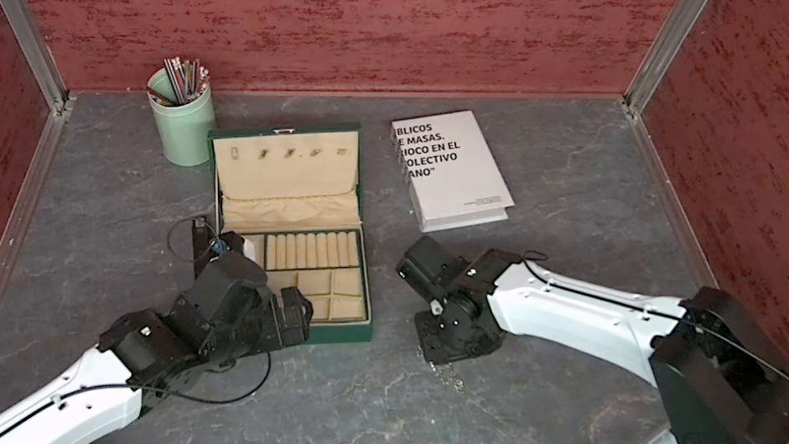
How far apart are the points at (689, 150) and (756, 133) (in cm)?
17.0
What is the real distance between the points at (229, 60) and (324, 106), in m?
0.209
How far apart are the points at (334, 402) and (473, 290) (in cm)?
33.7
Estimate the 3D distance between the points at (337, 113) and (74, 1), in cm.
53.1
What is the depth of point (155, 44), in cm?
117.8
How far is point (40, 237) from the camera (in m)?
1.029
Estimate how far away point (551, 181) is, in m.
1.107
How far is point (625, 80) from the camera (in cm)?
124.8
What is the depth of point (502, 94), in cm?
125.3
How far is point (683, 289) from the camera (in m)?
0.976
